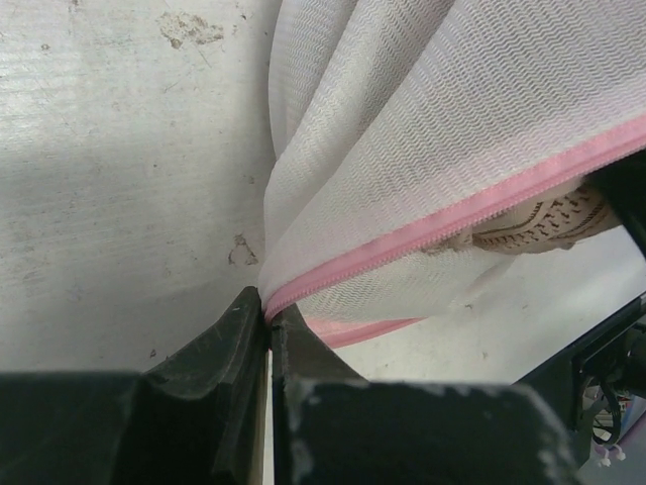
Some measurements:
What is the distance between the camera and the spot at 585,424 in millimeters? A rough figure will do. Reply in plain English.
The depth of the spot at 585,424 is 413mm.

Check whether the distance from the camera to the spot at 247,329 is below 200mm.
Yes.

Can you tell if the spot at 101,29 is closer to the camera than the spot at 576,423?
Yes.

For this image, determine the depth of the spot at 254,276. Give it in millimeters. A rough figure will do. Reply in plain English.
The distance between the lens and the spot at 254,276 is 172mm.

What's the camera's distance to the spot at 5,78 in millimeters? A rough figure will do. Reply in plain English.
The estimated depth of the spot at 5,78 from the camera is 111mm.

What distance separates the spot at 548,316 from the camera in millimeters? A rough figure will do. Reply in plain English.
The camera is separated from the spot at 548,316 by 338mm.

